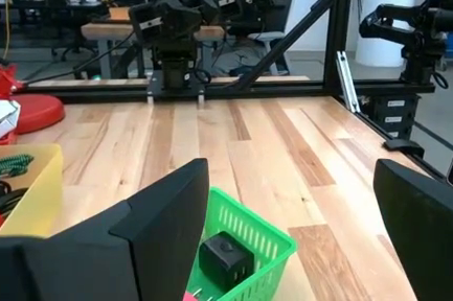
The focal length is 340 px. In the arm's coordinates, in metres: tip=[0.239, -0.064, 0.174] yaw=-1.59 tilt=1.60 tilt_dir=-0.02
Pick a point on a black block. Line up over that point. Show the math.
Black block: pixel (226, 257)
Where the gripper would land: below the picture
Error right in the picture ≈ -0.033 m
Error up in the picture ≈ 0.129 m
Picture right, in the arm's axes = (cos(yaw), sin(yaw)) = (cos(-1.59), sin(-1.59)) = (-0.019, -1.000)
Picture up, in the arm's axes = (-sin(yaw), cos(yaw)) = (1.000, -0.019)
Move = error right * picture right + error up * picture up = -0.033 * (-0.019, -1.000) + 0.129 * (1.000, -0.019) = (0.130, 0.031) m
Goal = tip + move = (0.239, -0.064) + (0.130, 0.031) = (0.369, -0.033) m
Length of the move = sqrt(0.130^2 + 0.031^2) = 0.134 m
Lined up already (within 0.02 m)? 0.134 >= 0.02, so no
